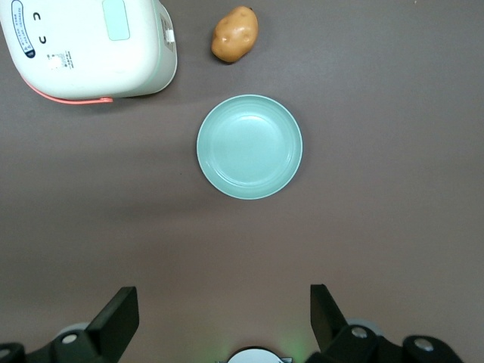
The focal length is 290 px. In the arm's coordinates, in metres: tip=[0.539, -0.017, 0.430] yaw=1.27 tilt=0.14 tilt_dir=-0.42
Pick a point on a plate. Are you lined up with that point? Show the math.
Plate: at (249, 147)
Where the gripper would land: (244, 151)
Offset right in the image ≈ 0.011 m
Offset up in the image ≈ 0.008 m
Image right, in the arm's axes = (cos(yaw), sin(yaw)) = (cos(1.27), sin(1.27)) = (0.296, 0.955)
Image up, in the arm's axes = (-sin(yaw), cos(yaw)) = (-0.955, 0.296)
Move = offset right × image right + offset up × image up = 0.011 × (0.296, 0.955) + 0.008 × (-0.955, 0.296) = (-0.004, 0.013) m
New position = tip + move = (0.539, -0.017) + (-0.004, 0.013) = (0.535, -0.004) m
Distance to move = √((-0.004)² + 0.013²) = 0.014 m
Lined up (within 0.02 m)? 0.014 < 0.02, so yes
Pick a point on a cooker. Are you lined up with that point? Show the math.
Cooker: at (87, 46)
Where the gripper would land: (244, 151)
Offset right in the image ≈ -0.184 m
Offset up in the image ≈ 0.164 m
Image right, in the arm's axes = (cos(yaw), sin(yaw)) = (cos(1.27), sin(1.27)) = (0.296, 0.955)
Image up, in the arm's axes = (-sin(yaw), cos(yaw)) = (-0.955, 0.296)
Move = offset right × image right + offset up × image up = -0.184 × (0.296, 0.955) + 0.164 × (-0.955, 0.296) = (-0.211, -0.127) m
New position = tip + move = (0.539, -0.017) + (-0.211, -0.127) = (0.328, -0.144) m
Distance to move = √((-0.211)² + (-0.127)²) = 0.246 m
Lined up (within 0.02 m)? 0.246 ≥ 0.02, so no
